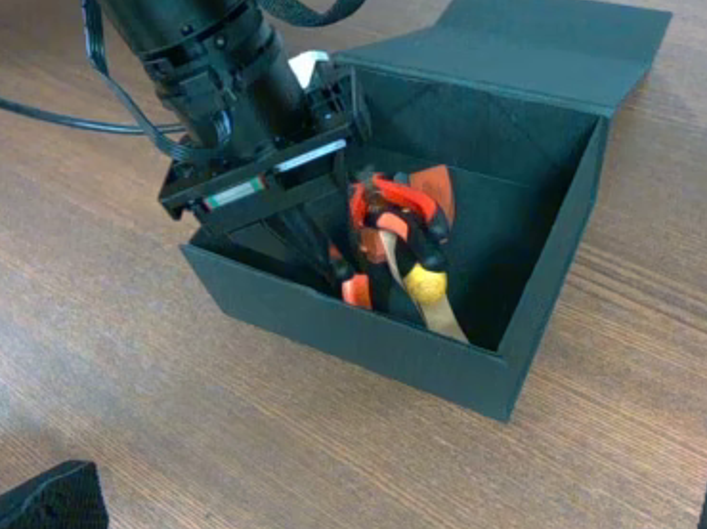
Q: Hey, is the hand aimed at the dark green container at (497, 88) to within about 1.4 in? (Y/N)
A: N
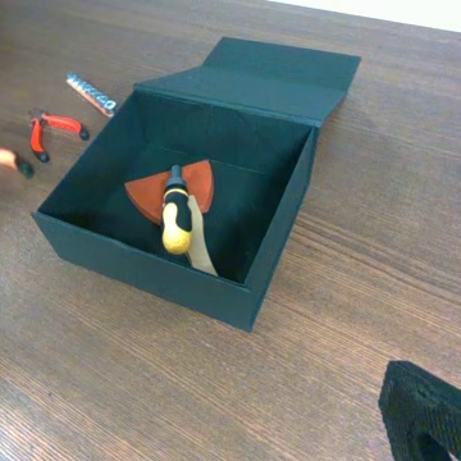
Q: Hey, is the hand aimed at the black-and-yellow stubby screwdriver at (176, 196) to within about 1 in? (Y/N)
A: N
